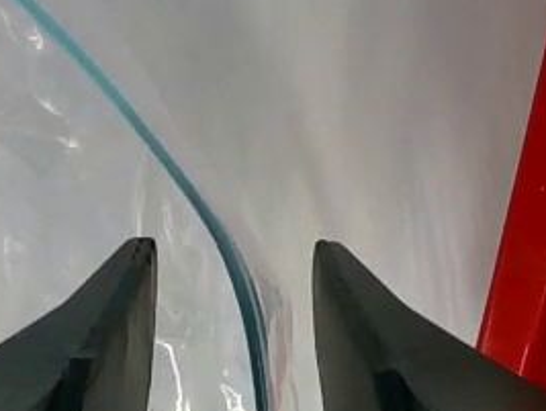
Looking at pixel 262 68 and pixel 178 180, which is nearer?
pixel 262 68

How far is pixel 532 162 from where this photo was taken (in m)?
0.185

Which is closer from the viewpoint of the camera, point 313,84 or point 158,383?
point 313,84

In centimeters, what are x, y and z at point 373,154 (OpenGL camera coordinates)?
(3.4, 1.8, -27.9)

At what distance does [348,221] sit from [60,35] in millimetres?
135

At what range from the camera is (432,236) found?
10.95 inches

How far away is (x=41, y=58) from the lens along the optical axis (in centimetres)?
32.2

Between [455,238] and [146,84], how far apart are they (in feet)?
0.421

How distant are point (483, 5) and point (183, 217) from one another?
0.137m

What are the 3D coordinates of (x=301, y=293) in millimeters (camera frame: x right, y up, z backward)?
(10, -32, -302)

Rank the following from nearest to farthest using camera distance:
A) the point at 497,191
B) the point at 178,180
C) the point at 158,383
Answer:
the point at 497,191 < the point at 178,180 < the point at 158,383

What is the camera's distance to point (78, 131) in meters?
0.323

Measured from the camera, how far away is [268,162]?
0.966 feet

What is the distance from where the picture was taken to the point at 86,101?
12.52 inches

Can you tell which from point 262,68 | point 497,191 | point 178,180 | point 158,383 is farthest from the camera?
point 158,383

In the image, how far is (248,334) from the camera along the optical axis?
1.038ft

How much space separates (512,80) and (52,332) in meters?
0.195

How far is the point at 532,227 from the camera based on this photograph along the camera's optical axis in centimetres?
18.9

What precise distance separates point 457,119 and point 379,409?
19.5 cm

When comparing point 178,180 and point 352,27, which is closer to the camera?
point 352,27

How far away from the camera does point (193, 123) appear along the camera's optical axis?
0.992ft

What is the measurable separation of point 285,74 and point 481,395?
21.4 centimetres

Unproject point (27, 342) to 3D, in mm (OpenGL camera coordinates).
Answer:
(-29, -16, -96)
